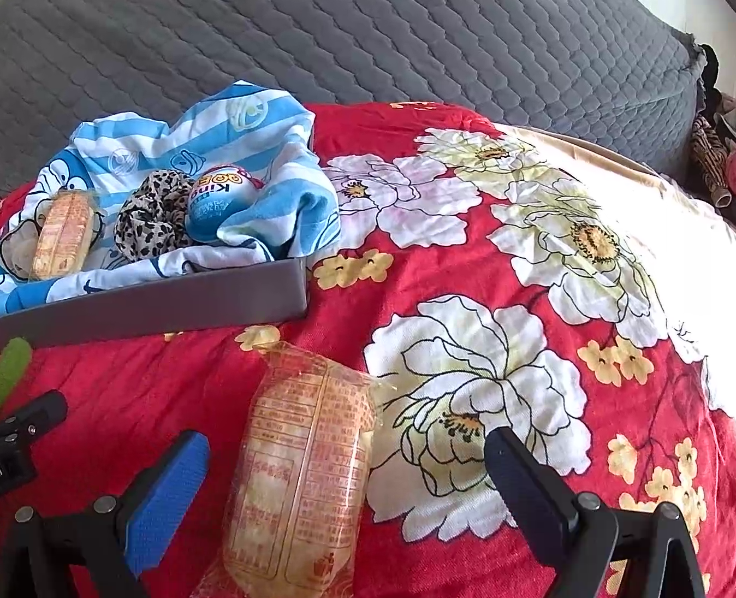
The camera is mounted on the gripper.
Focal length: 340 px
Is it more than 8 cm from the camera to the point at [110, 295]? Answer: yes
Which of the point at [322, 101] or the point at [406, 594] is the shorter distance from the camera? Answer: point at [406, 594]
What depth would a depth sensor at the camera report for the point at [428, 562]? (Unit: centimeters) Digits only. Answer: 8.5
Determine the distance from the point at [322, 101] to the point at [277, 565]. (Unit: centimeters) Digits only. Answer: 60.4
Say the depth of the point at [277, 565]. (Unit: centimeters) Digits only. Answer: 7.2
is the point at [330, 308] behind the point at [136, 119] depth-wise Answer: no
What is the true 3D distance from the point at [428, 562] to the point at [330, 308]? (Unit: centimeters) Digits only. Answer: 12.0
